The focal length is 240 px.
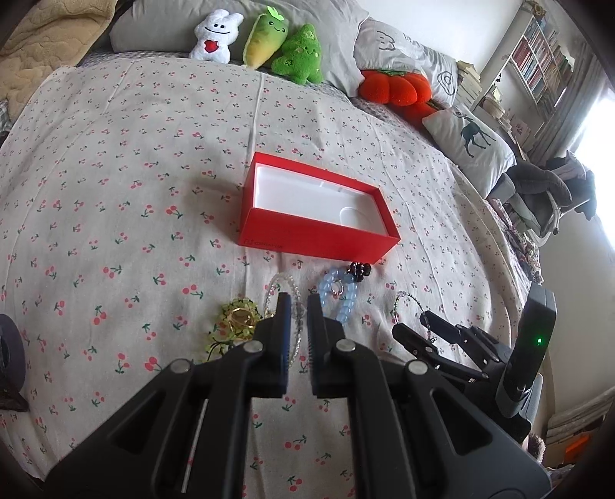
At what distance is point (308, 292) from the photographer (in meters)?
0.240

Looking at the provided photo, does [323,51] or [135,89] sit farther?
[323,51]

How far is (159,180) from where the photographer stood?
0.232m

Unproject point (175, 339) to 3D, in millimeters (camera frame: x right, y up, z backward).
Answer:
(-98, -78, -160)

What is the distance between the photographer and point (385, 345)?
228mm

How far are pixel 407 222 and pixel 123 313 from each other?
0.428 meters

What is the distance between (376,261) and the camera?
29.3cm

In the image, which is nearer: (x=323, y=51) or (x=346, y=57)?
(x=323, y=51)

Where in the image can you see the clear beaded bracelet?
(299,314)

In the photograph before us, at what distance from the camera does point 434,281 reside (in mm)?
325

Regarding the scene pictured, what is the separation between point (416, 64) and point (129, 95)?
3.633 ft

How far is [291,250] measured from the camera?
25.4 cm

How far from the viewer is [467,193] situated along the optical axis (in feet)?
1.846

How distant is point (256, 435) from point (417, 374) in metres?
0.148

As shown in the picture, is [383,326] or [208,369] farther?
[383,326]

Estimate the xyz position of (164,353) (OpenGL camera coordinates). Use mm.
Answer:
(-104, -88, -149)

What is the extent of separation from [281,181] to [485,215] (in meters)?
0.596

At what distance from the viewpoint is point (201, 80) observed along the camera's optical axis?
354 millimetres
